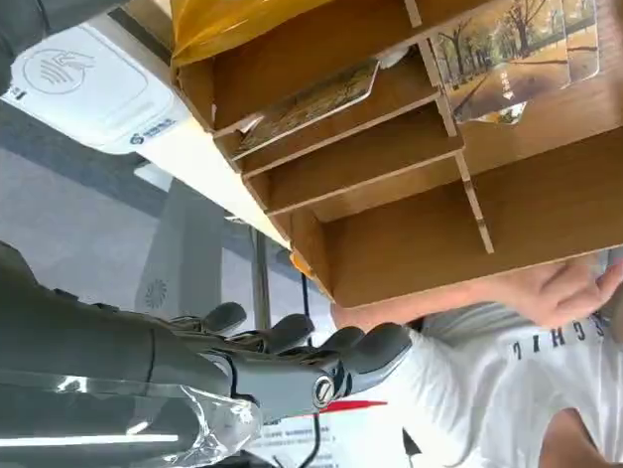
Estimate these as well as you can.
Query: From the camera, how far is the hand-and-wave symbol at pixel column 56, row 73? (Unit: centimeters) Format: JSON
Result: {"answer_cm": 23.4}
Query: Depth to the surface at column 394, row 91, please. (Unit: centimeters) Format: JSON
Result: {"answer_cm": 20.5}
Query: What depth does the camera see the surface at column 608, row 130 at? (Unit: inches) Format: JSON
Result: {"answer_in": 10.2}
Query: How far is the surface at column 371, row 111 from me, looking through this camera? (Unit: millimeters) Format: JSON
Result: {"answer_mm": 207}
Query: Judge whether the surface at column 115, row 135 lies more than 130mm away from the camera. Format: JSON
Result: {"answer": true}
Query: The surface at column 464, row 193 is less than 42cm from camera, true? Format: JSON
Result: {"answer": true}
